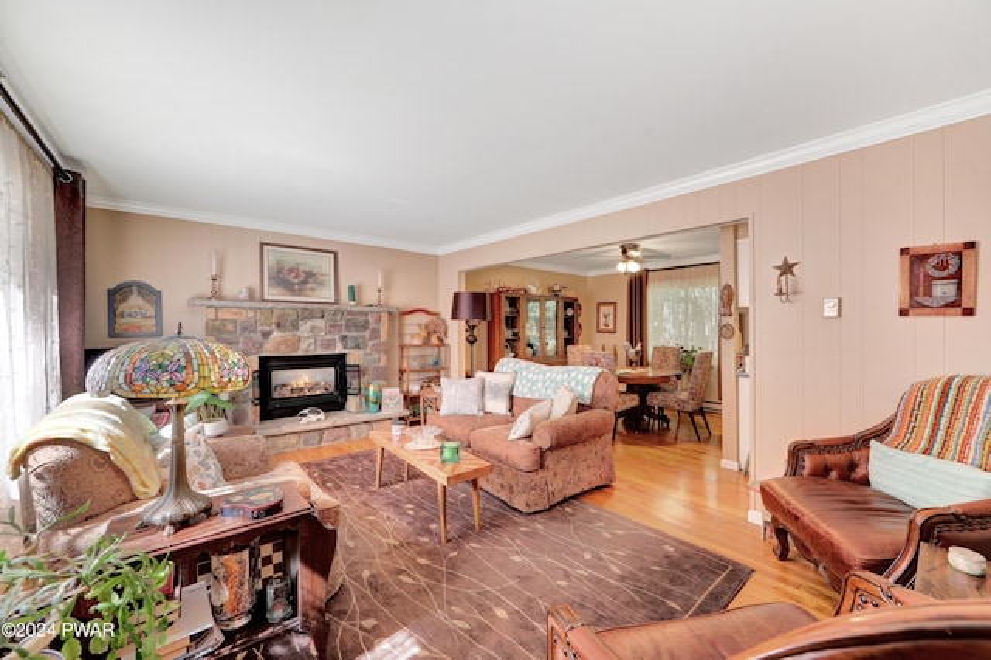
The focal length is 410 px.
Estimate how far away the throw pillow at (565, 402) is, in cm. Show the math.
Edge pixels: (563, 385), (563, 417)
True size ≈ 25.4 cm
Size in pixels = 417 - 385 = 32 px
Depth = focal length · true size / size in pixels = 410 · 25.4 / 32 = 325.4 cm
